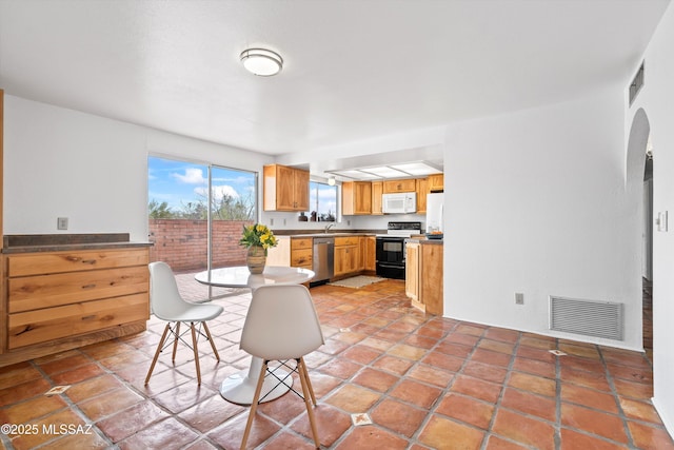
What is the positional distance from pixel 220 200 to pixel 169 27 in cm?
314

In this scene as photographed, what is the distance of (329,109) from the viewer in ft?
10.9

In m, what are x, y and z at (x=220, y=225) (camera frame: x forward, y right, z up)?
(4.95, -1.74, 0.00)

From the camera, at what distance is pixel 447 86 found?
9.16ft

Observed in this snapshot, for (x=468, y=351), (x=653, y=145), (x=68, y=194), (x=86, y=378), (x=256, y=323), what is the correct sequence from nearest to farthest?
(x=256, y=323)
(x=653, y=145)
(x=86, y=378)
(x=468, y=351)
(x=68, y=194)

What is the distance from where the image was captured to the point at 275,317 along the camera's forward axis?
162 centimetres

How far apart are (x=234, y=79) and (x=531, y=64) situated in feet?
7.42

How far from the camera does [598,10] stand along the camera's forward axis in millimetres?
1795

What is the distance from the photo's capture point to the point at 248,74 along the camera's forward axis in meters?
2.57

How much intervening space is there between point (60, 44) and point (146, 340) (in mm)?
2478

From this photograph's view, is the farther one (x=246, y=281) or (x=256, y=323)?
(x=246, y=281)

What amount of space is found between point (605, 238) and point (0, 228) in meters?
5.03

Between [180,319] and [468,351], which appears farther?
[468,351]

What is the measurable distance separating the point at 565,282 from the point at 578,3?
7.89 ft

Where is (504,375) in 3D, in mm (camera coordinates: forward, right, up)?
(2400, 1219, -1093)

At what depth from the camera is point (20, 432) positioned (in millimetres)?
1754

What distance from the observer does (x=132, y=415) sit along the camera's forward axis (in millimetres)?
1901

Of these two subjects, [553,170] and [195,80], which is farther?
[553,170]

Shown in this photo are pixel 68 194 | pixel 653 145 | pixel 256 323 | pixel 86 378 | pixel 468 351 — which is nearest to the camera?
pixel 256 323

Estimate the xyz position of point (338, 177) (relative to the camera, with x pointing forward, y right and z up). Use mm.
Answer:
(6824, 33, 978)

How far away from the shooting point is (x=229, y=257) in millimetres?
5336

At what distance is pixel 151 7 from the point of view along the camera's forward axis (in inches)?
69.8

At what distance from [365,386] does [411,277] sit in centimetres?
232
